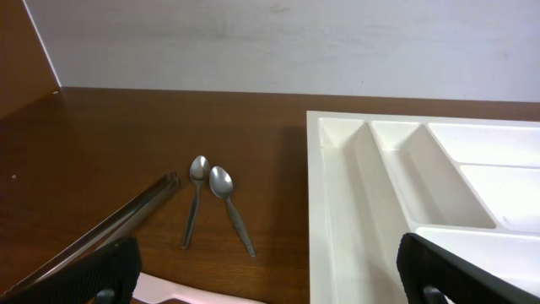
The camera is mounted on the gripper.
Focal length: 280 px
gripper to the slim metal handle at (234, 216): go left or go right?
left

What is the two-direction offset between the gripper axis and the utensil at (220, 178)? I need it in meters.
0.064 left and 0.110 down

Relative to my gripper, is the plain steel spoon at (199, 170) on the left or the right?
left

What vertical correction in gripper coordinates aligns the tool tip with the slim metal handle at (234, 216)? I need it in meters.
0.137 down

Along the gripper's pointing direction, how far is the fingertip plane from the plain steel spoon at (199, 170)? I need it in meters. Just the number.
0.257

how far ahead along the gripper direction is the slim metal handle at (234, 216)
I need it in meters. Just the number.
0.186

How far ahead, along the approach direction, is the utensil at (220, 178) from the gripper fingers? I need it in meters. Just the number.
0.226

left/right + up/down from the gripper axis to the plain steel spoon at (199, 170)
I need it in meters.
0.098 left and 0.115 down

